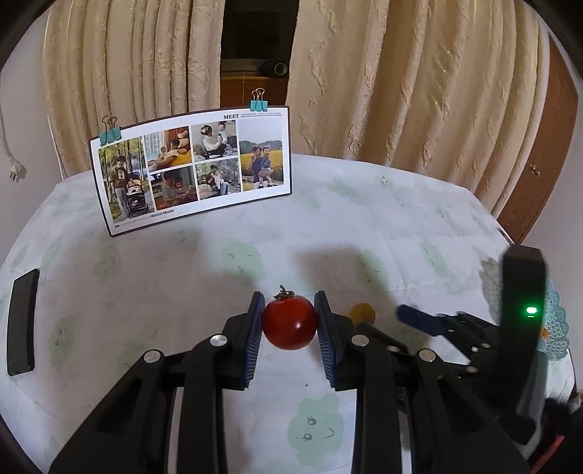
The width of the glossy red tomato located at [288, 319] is 28 mm.
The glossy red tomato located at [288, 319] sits 102 mm from the camera.
